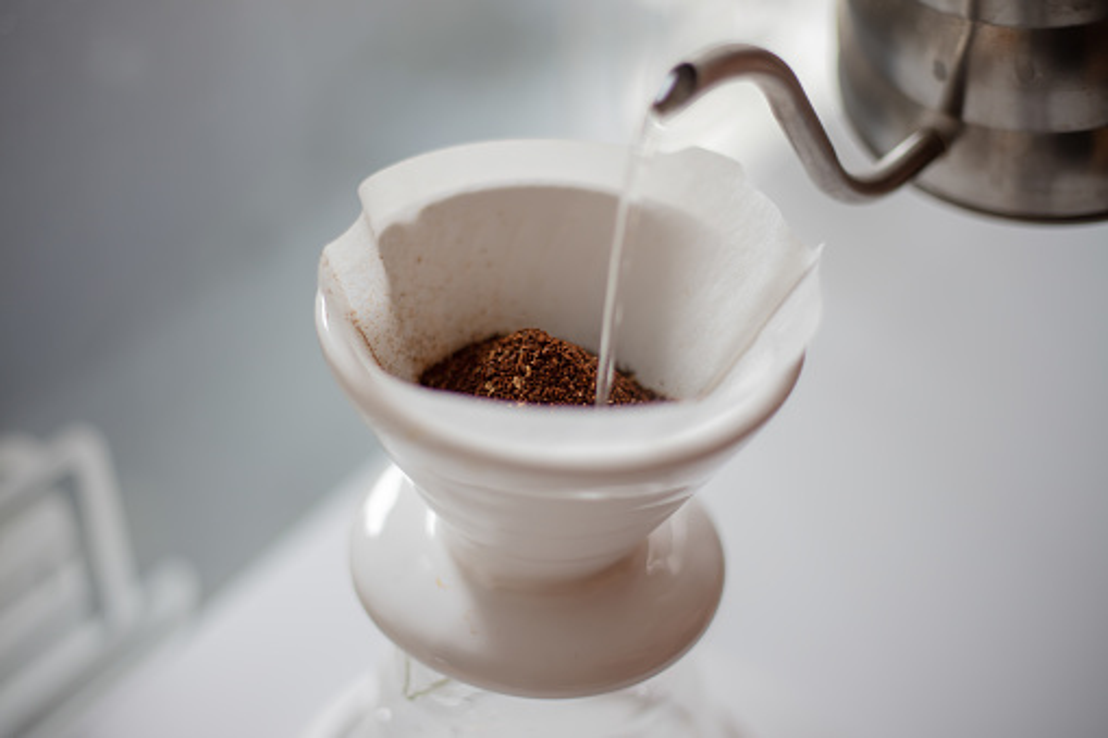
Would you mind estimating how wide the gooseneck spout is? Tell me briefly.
To grasp the gooseneck spout, the gripper must open about 0.012 m.
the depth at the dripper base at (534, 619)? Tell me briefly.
In this image, the depth of the dripper base at (534, 619) is roughly 0.396 m.
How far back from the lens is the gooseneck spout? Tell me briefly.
In camera coordinates, the gooseneck spout has a depth of 0.437 m.
